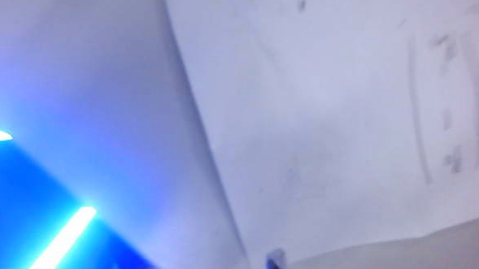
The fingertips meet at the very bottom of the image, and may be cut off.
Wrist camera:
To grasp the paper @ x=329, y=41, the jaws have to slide right.
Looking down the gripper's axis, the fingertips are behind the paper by 5.7 centimeters.
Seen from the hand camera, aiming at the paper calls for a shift up.
